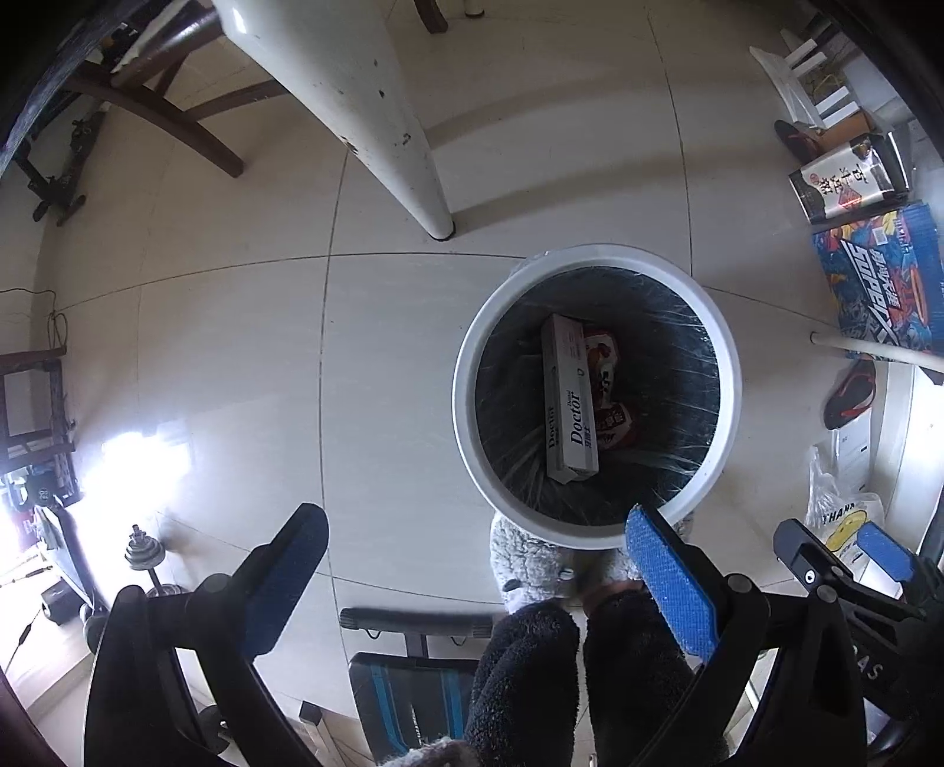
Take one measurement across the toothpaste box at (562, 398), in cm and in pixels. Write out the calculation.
Physical span ~ 5.4 cm
Endpoints: (544, 399), (591, 397)
Apparent span = sqrt((591 - 544)**2 + (399 - 397)**2) = 47 px
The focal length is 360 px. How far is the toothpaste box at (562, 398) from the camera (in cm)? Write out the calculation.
Depth = focal length * physical span / apparent span = 360 * 5.4 / 47 = 41.4 cm
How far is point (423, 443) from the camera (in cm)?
55.4
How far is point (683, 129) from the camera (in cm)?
43.9
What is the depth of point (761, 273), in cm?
46.6
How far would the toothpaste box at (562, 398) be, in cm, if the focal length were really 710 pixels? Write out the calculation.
Depth = focal length * physical span / apparent span = 710 * 5.4 / 47 = 81.6 cm
